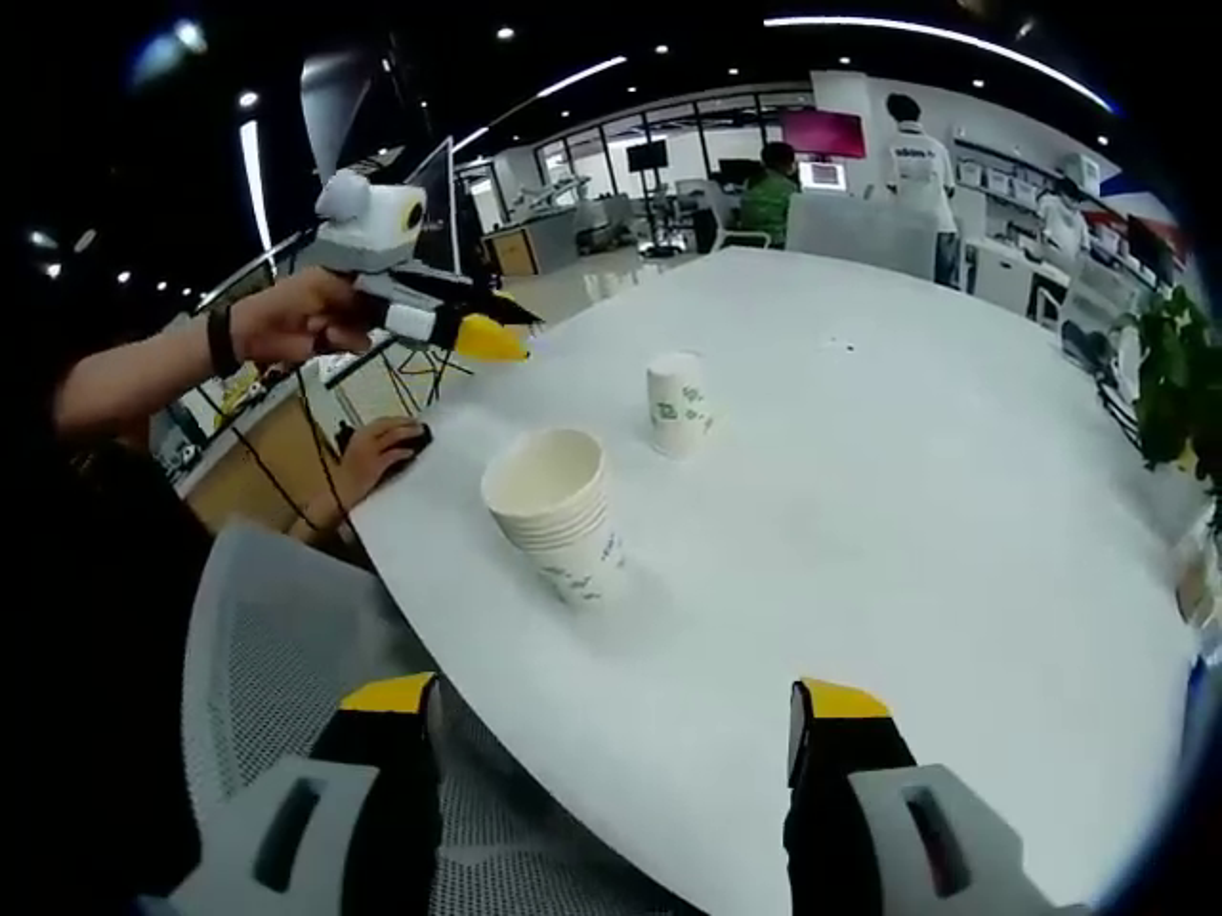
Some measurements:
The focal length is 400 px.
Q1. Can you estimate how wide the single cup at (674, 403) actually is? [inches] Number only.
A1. 2

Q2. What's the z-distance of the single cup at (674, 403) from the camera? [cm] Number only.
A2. 34

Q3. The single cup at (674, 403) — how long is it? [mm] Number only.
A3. 96

